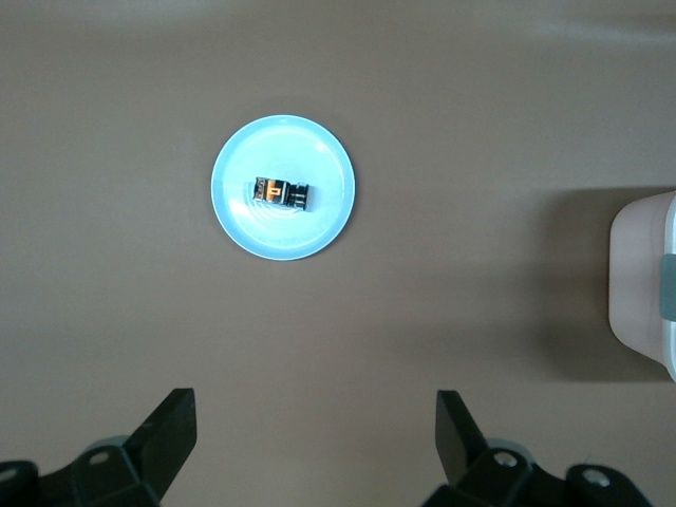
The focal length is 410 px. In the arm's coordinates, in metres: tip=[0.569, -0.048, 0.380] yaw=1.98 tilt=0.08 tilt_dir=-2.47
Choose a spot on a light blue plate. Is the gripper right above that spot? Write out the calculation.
Light blue plate: pixel (317, 227)
Going straight down, the gripper lands at: (340, 301)
Offset right in the image ≈ -0.028 m
Offset up in the image ≈ 0.098 m
Image right, in the arm's axes = (cos(yaw), sin(yaw)) = (cos(1.98), sin(1.98)) = (-0.398, 0.917)
Image up, in the arm's axes = (-sin(yaw), cos(yaw)) = (-0.917, -0.398)
Move = offset right × image right + offset up × image up = -0.028 × (-0.398, 0.917) + 0.098 × (-0.917, -0.398) = (-0.079, -0.065) m
New position = tip + move = (0.569, -0.048) + (-0.079, -0.065) = (0.490, -0.113) m
Length of the move = √((-0.079)² + (-0.065)²) = 0.102 m
Lined up (within 0.02 m)? 0.102 ≥ 0.02, so no
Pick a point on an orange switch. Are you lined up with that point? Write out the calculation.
Orange switch: pixel (281, 192)
Going straight down, the gripper lands at: (340, 301)
Offset right in the image ≈ -0.069 m
Offset up in the image ≈ 0.140 m
Image right, in the arm's axes = (cos(yaw), sin(yaw)) = (cos(1.98), sin(1.98)) = (-0.398, 0.917)
Image up, in the arm's axes = (-sin(yaw), cos(yaw)) = (-0.917, -0.398)
Move = offset right × image right + offset up × image up = -0.069 × (-0.398, 0.917) + 0.140 × (-0.917, -0.398) = (-0.101, -0.119) m
New position = tip + move = (0.569, -0.048) + (-0.101, -0.119) = (0.468, -0.167) m
Length of the move = √((-0.101)² + (-0.119)²) = 0.156 m
Lined up (within 0.02 m)? 0.156 ≥ 0.02, so no
